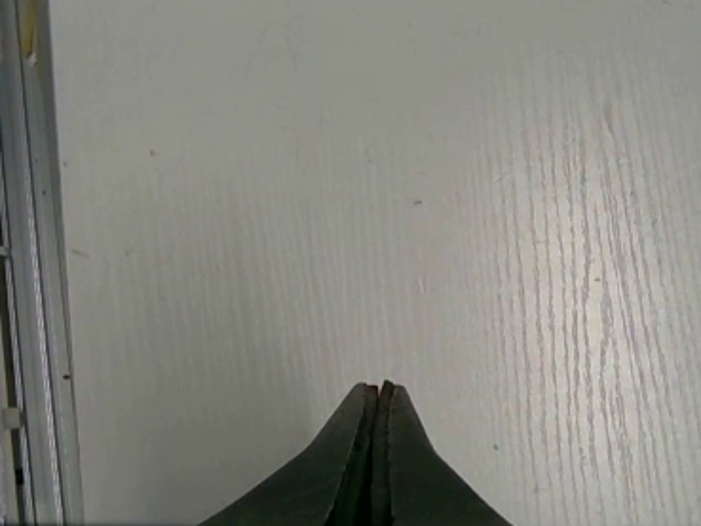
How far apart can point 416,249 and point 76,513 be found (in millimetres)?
157

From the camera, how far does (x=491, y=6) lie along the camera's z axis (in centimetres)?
28.7

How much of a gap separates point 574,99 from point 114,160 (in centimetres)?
17.4

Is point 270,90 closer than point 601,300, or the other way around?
point 601,300

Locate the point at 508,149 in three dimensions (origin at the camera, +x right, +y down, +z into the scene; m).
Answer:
(0.059, -0.042, 0.277)

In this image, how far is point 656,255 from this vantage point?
0.265 meters

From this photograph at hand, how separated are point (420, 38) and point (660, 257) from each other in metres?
0.121

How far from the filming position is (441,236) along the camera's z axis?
274 millimetres

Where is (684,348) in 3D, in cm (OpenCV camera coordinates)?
(12.1, 3.1, 25.8)

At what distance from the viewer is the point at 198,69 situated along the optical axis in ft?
0.965

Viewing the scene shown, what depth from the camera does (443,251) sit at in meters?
0.273

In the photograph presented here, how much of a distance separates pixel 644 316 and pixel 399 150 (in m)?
0.109

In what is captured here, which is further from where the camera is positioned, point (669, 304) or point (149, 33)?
point (149, 33)

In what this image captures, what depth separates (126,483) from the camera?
10.65 inches

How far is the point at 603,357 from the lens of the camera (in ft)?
0.856

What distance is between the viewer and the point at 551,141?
27.6 centimetres

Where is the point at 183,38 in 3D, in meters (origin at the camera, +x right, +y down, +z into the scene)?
(-0.063, -0.085, 0.297)

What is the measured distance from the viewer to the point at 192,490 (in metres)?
0.268

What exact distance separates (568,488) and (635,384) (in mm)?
45

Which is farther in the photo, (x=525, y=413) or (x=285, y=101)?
(x=285, y=101)

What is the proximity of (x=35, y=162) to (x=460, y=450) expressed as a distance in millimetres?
192
